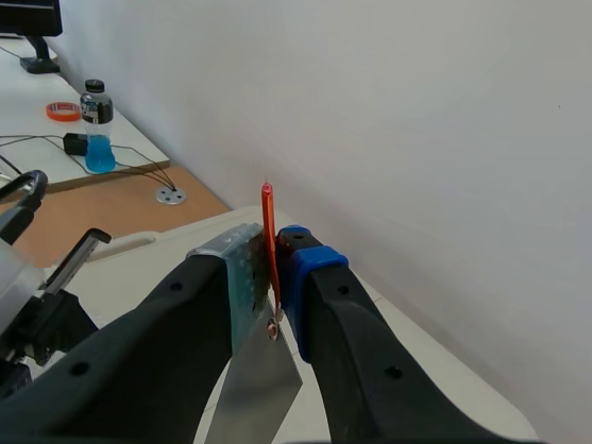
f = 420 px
(1) Give me the range from the camera to pixel (x=243, y=275). Use a full sentence.
Solution: Relative to the camera, pixel (x=243, y=275) sits at a depth of 0.112 metres.
(2) Measure pixel (x=124, y=241) to pixel (x=243, y=275), straight line. Use a full sentence.
Solution: distance from pixel (x=124, y=241) to pixel (x=243, y=275) is roughly 0.535 metres
(3) Can you tell how far pixel (x=411, y=115) is from the camera? Use a full sentence.
Solution: From where the picture was taken, pixel (x=411, y=115) is about 0.638 metres away.
